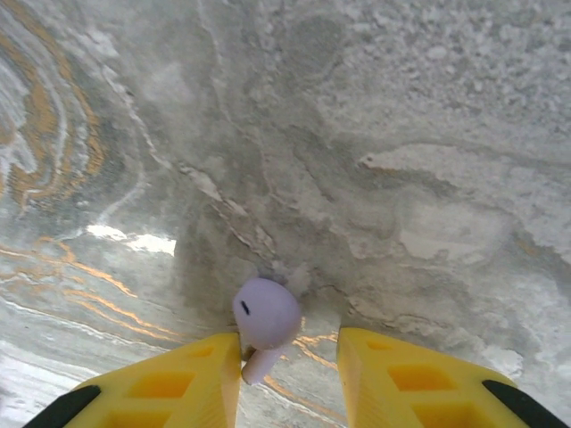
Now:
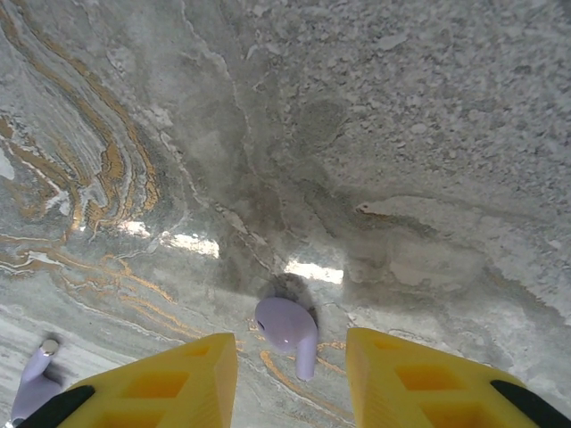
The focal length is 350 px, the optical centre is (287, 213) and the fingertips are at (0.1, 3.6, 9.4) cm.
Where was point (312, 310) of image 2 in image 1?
[305, 295]
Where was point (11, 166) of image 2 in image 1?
out of view
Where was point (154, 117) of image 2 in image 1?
[93, 44]
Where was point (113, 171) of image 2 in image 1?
[42, 123]
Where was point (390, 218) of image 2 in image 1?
[400, 174]
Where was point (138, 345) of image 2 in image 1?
[90, 352]
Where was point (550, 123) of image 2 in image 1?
out of view
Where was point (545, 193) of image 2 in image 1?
out of view
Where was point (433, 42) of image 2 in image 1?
out of view
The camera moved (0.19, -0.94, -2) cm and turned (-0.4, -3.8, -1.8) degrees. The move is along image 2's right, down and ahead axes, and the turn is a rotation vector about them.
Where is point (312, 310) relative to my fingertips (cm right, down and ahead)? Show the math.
In image 1: (305, 295)
Lens distortion: small
Corrected for the turn = (305, 295) rotated by (0.4, 3.8, 1.8) degrees = (326, 294)
Shift in y = 294 − 310 = -16 px
Pixels from centre = 294 − 213 = 81 px
Depth = (focal length × move down − pixels from centre × move ahead) / shift = (350 × (-0.94) − 81 × (-2)) / (-16) = (-329 − (-162)) / (-16) = -167 / (-16) = 10.4 cm
Right of the camera = (x − centre x) × depth / focal length = (312 − 287) × 10.4 / 350 = 0.7 cm
Down from the camera = (y − centre y) × depth / focal length = (310 − 213) × 10.4 / 350 = 2.9 cm
From the fingertips = (right, down, depth) − fingertips = (0.7, 2.9, 10.4) − (0.1, 3.6, 9.4) = (0.6, -0.7, 1.0) cm
Between the fingers? maybe
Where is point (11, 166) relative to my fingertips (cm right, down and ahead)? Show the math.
In image 1: out of view, so can't triangulate
Estimated depth ≈ 9.9 cm
Right of the camera = (x − centre x) × depth / focal length = (11 − 287) × 9.9 / 350 = -7.8 cm
Down from the camera = (y − centre y) × depth / focal length = (166 − 213) × 9.9 / 350 = -1.3 cm
From the fingertips = (right, down, depth) − fingertips = (-7.8, -1.3, 9.9) − (0.1, 3.6, 9.4) = (-7.9, -4.9, 0.5) cm
Between the fingers? no
